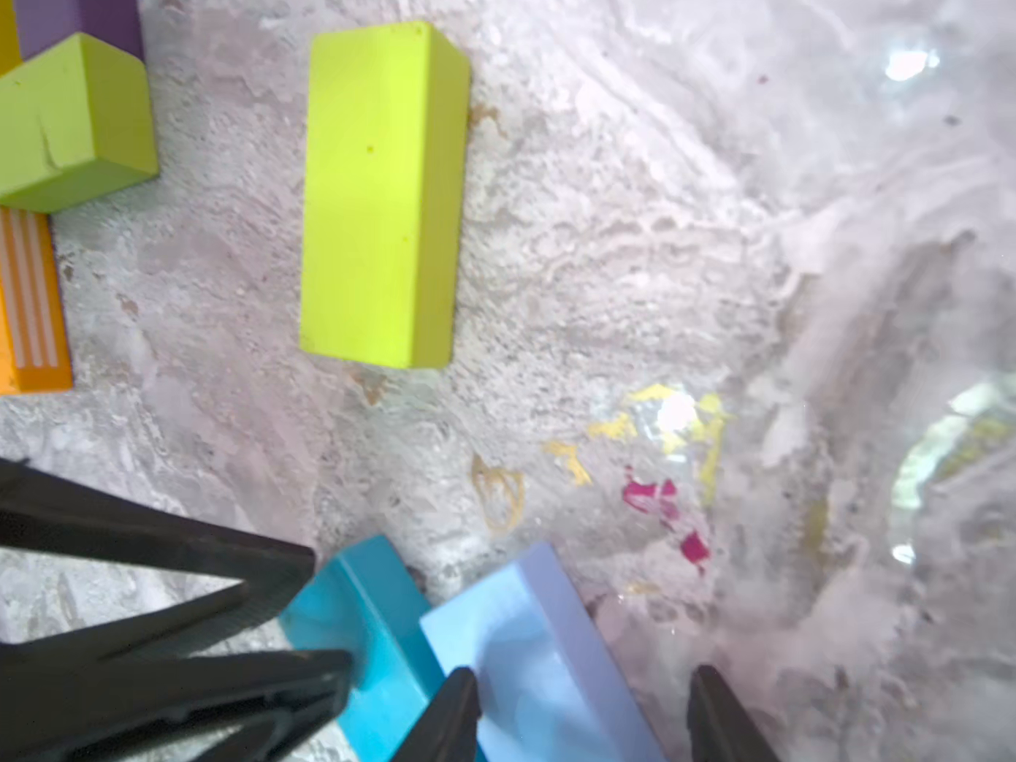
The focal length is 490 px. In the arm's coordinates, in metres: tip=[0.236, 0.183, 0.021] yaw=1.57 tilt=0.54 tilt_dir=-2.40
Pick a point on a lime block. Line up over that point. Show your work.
Lime block: pixel (380, 199)
Going straight down, the gripper lands at: (580, 697)
Gap right in the image ≈ -0.040 m
Gap up in the image ≈ 0.089 m
Image right, in the arm's axes = (cos(yaw), sin(yaw)) = (cos(1.57), sin(1.57)) = (0.001, 1.000)
Image up, in the arm's axes = (-sin(yaw), cos(yaw)) = (-1.000, 0.001)
Move = gap right * image right + gap up * image up = -0.040 * (0.001, 1.000) + 0.089 * (-1.000, 0.001) = (-0.089, -0.040) m
Target = tip + move = (0.236, 0.183) + (-0.089, -0.040) = (0.147, 0.143) m
Distance to move = sqrt((-0.089)^2 + (-0.040)^2) = 0.098 m
Lined up already (within 0.02 m)? 0.098 >= 0.02, so no
